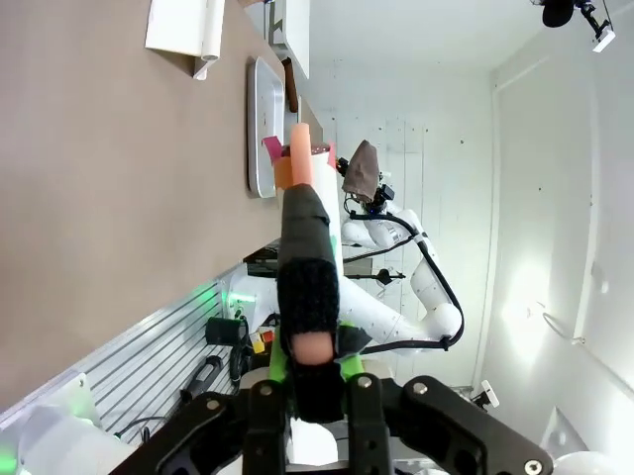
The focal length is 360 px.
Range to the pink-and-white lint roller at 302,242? The depth is 11.5cm.
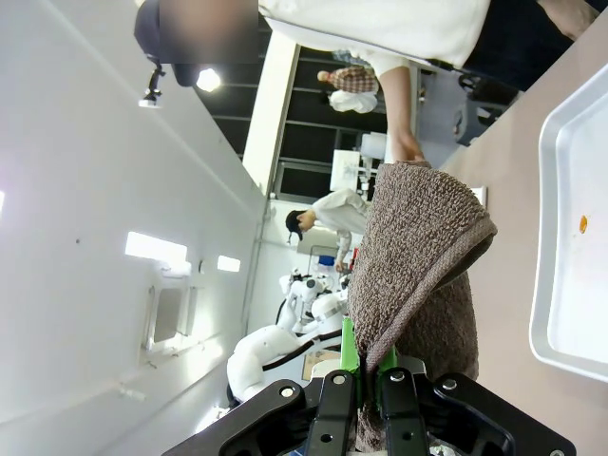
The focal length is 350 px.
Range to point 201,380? The depth is 401.8cm.
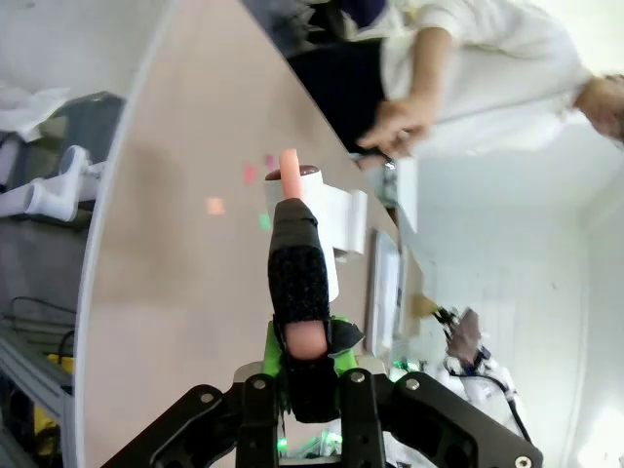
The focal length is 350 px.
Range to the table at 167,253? The depth is 29.7cm.
